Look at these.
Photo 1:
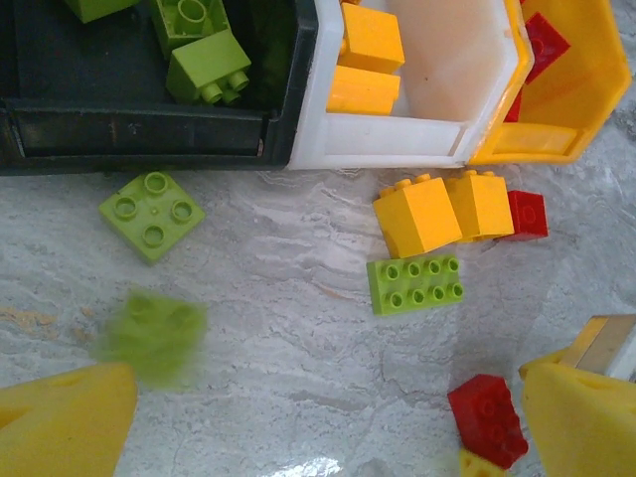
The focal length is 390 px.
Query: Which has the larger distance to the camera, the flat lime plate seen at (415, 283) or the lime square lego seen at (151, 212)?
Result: the flat lime plate
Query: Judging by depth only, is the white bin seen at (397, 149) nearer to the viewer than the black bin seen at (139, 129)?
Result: no
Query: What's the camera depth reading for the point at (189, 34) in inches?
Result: 7.5 in
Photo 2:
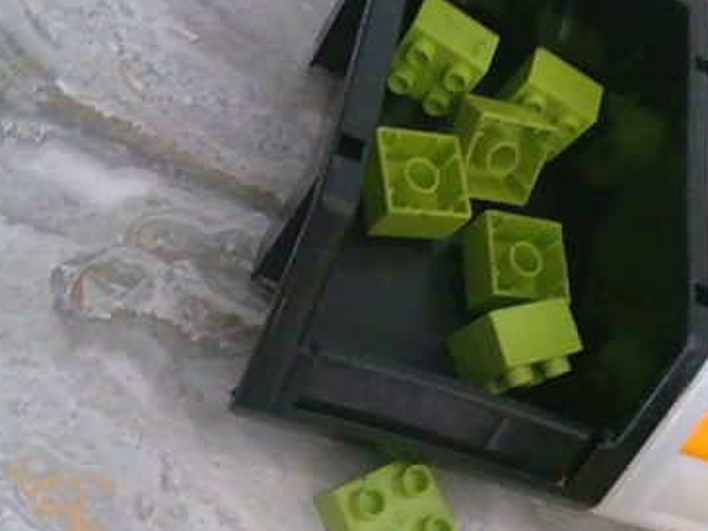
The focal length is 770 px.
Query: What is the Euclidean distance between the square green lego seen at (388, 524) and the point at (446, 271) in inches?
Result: 3.9 in
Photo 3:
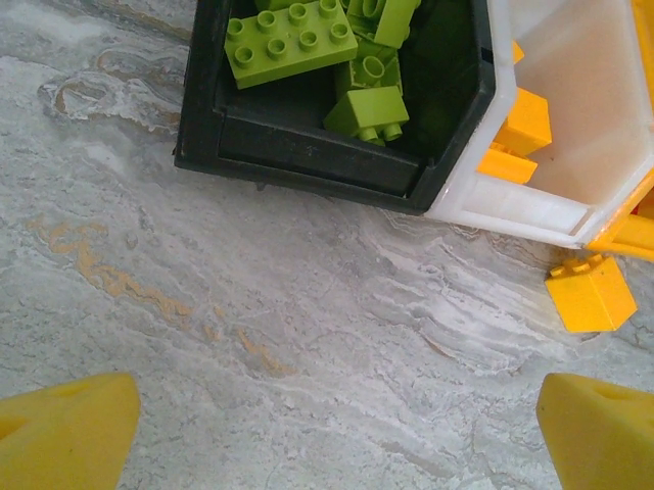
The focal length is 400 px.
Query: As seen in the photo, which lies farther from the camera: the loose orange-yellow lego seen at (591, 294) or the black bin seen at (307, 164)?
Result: the loose orange-yellow lego
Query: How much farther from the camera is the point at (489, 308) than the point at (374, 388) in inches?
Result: 1.7 in
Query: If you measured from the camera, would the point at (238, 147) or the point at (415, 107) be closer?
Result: the point at (238, 147)
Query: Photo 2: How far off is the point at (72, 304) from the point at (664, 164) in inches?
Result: 7.5 in
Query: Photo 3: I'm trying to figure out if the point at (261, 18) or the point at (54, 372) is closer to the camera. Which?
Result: the point at (54, 372)
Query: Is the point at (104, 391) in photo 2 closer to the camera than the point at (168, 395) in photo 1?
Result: no
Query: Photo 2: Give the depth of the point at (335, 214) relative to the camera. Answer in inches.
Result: 7.2 in
